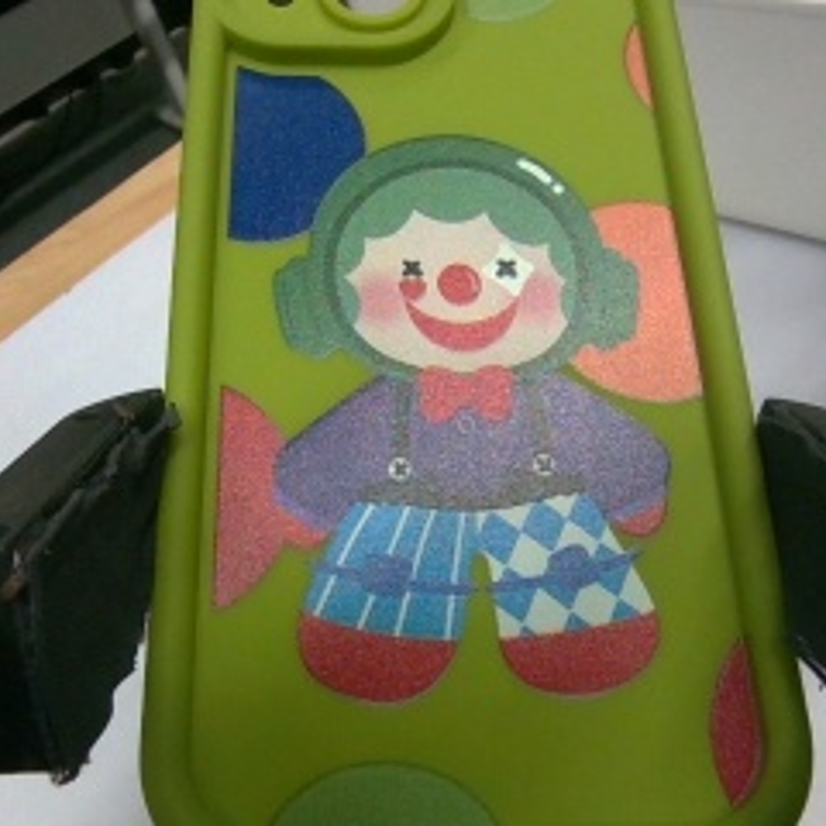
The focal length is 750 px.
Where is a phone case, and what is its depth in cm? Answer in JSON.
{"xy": [466, 628], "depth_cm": 8.2}
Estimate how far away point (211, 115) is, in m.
0.100
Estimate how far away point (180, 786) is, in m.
0.076
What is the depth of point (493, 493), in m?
0.087
